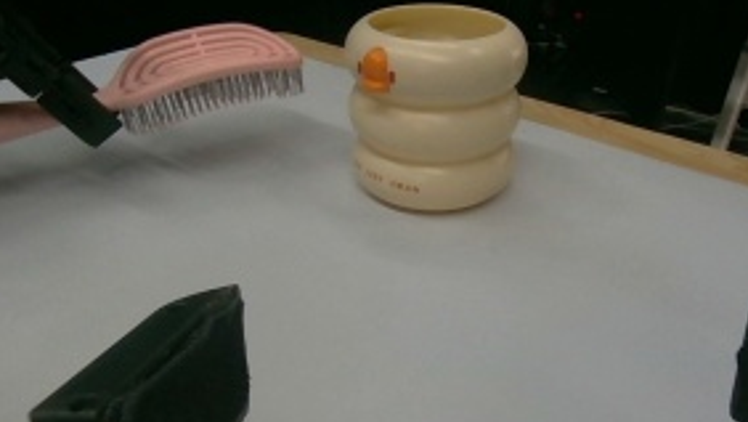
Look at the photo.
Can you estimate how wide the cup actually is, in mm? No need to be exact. 96
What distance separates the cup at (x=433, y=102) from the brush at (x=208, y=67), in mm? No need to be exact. 147
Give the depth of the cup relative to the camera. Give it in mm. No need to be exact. 298
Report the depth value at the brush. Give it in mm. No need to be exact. 345
